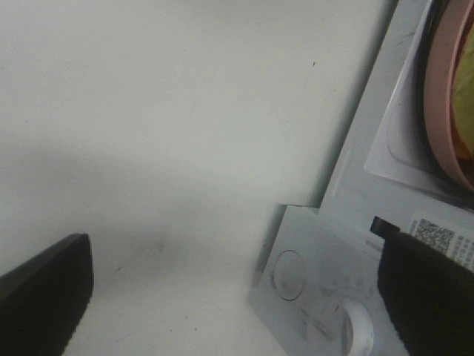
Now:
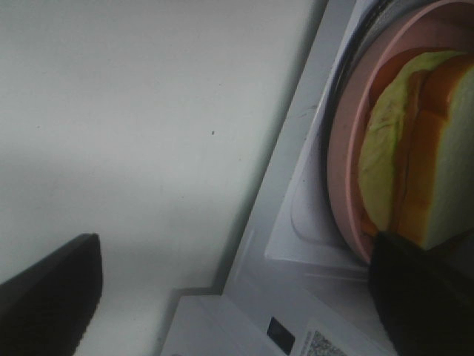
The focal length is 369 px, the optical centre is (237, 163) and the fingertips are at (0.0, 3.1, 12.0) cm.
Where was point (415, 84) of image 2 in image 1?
out of view
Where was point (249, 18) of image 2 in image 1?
out of view
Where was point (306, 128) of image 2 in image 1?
[403, 55]
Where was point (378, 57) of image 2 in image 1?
out of view
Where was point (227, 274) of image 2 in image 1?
[323, 194]
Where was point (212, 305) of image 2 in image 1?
[314, 214]
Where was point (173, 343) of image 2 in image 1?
[282, 242]
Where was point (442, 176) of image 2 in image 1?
out of view
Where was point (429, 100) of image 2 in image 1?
out of view
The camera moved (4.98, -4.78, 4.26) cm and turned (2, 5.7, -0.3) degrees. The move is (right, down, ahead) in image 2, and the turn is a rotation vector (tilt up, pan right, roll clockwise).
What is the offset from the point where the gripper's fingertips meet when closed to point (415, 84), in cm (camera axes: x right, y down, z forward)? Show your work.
Same point in image 1: out of view, so can't triangulate
Depth ≈ 24.5 cm
Right of the camera = (x − centre x) × depth / focal length = (415 − 237) × 24.5 / 369 = 11.8 cm
Down from the camera = (y − centre y) × depth / focal length = (84 − 163) × 24.5 / 369 = -5.2 cm
Offset = (right, down, depth) − fingertips = (11.8, -5.2, 24.5) − (0.0, 3.1, 12.0) = (11.8, -8.3, 12.5) cm
Between the fingers? no
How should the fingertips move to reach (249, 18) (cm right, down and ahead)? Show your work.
Same point in image 1: out of view, so can't triangulate
Depth ≈ 26.2 cm
Right of the camera = (x − centre x) × depth / focal length = (249 − 237) × 26.2 / 369 = 0.9 cm
Down from the camera = (y − centre y) × depth / focal length = (18 − 163) × 26.2 / 369 = -10.3 cm
Offset = (right, down, depth) − fingertips = (0.9, -10.3, 26.2) − (0.0, 3.1, 12.0) = (0.9, -13.4, 14.2) cm
Between the fingers? no
